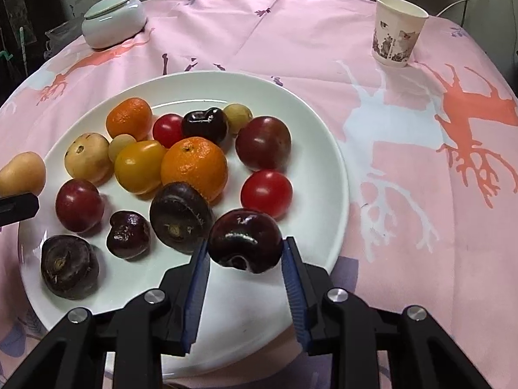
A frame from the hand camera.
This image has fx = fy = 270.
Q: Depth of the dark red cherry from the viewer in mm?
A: 108
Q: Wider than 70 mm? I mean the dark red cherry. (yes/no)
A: No
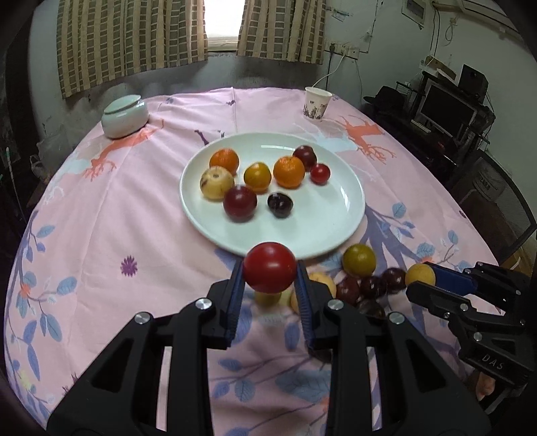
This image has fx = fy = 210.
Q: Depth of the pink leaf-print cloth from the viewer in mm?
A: 238
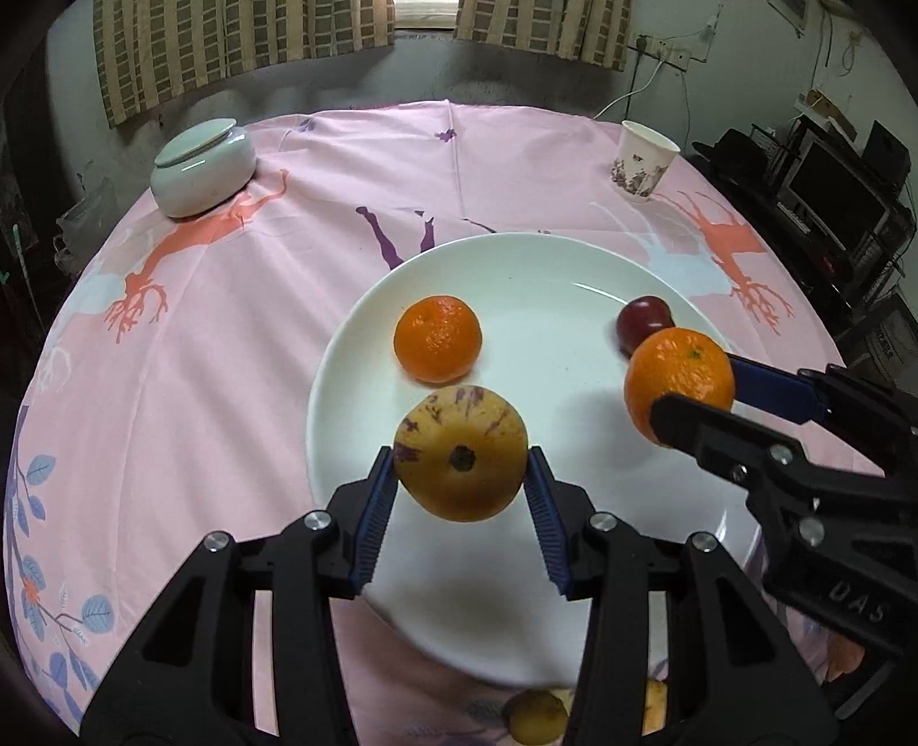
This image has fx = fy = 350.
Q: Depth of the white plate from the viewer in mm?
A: 224
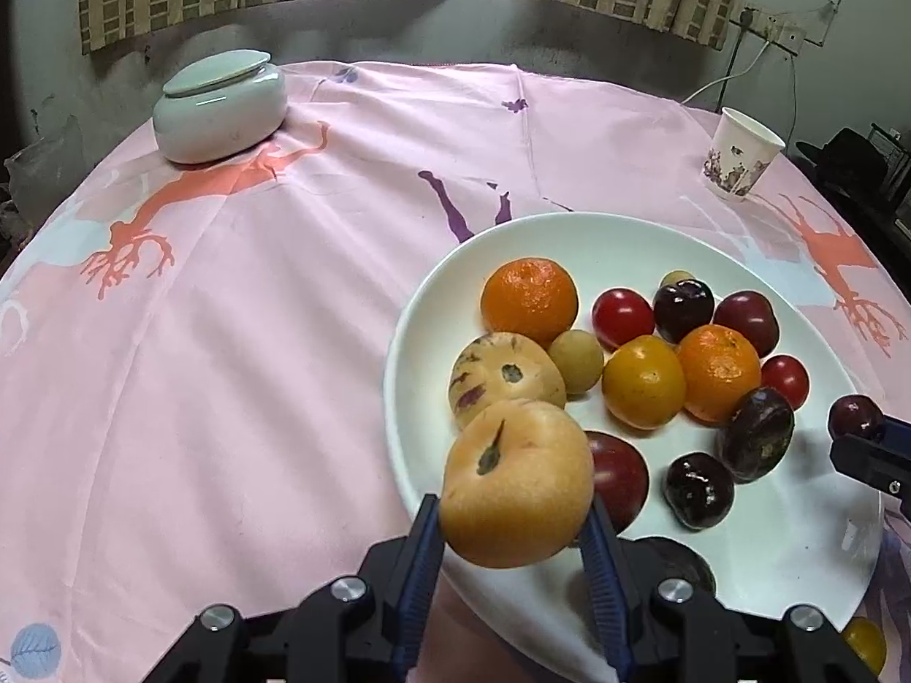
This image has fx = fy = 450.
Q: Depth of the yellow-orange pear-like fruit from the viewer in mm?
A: 98
